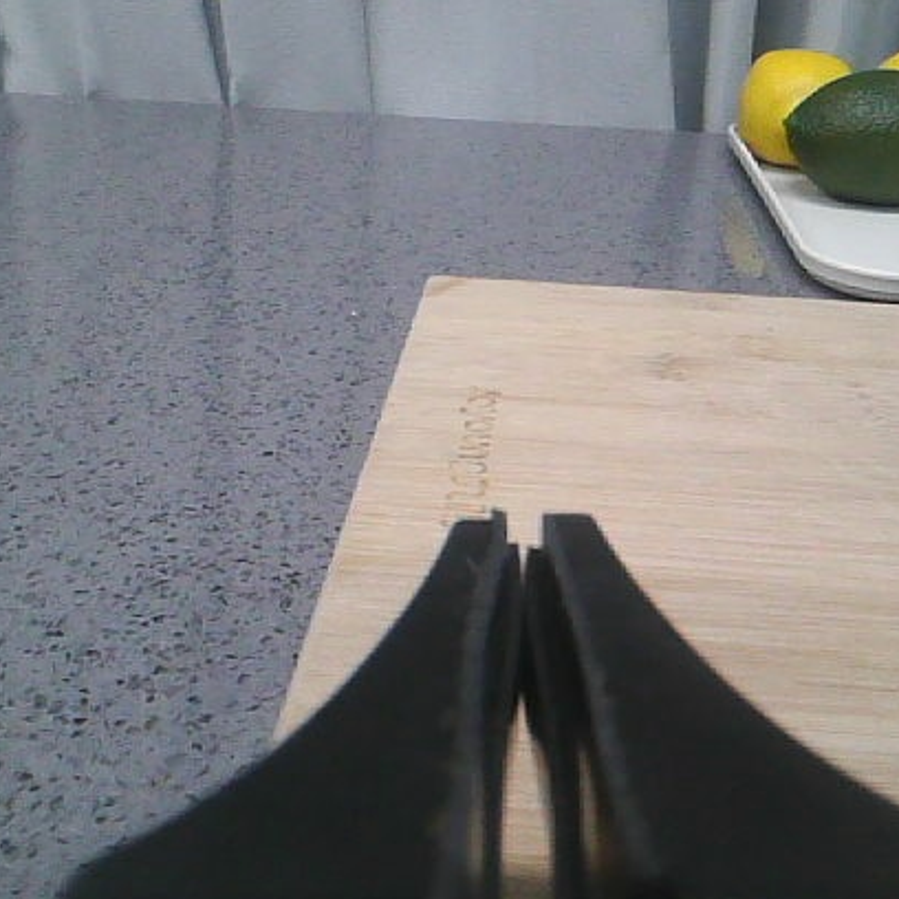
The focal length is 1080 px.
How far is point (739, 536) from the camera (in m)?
0.241
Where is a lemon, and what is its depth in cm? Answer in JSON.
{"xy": [781, 76], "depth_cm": 56.6}
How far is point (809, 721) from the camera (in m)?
0.190
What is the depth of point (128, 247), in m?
0.435
